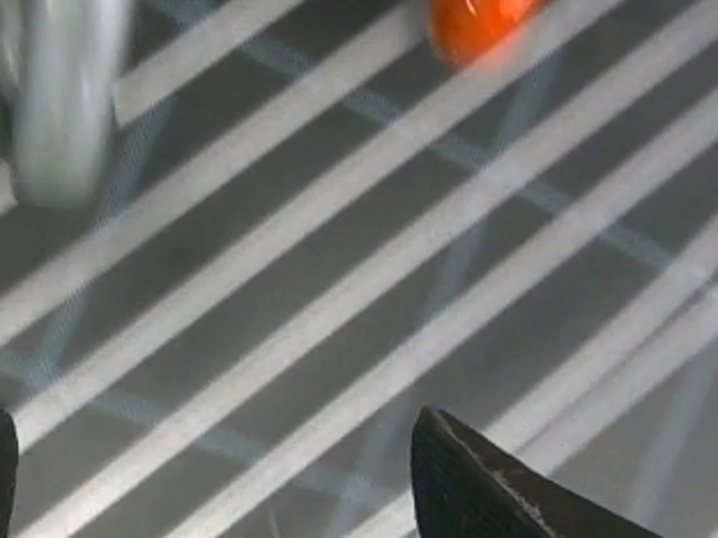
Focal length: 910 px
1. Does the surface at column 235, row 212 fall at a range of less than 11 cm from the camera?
Nope.
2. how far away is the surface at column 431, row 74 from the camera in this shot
Approximately 27.6 cm.
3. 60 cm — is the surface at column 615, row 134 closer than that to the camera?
Yep.
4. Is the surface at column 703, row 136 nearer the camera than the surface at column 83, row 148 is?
Nope.
